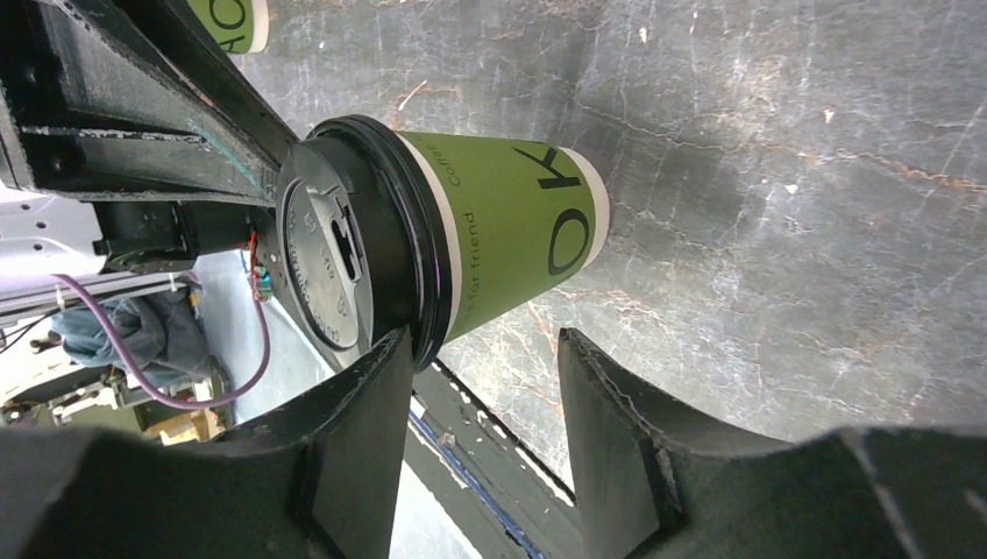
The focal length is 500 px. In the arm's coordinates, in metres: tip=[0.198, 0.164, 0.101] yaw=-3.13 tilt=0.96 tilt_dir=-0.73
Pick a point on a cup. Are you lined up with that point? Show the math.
Cup: at (440, 224)
Spot straight below the gripper: (652, 274)
Offset right in the image ≈ -0.017 m
Offset up in the image ≈ 0.032 m
Image right, in the arm's axes = (cos(yaw), sin(yaw)) = (cos(-3.13), sin(-3.13)) = (-1.000, -0.012)
Image up, in the arm's axes = (-sin(yaw), cos(yaw)) = (0.012, -1.000)
Move = offset right × image right + offset up × image up = -0.017 × (-1.000, -0.012) + 0.032 × (0.012, -1.000) = (0.017, -0.032) m
New position = tip + move = (0.198, 0.164) + (0.017, -0.032) = (0.215, 0.132) m
Distance to move = √(0.017² + (-0.032)²) = 0.036 m
Lined up (within 0.02 m)? 0.036 ≥ 0.02, so no
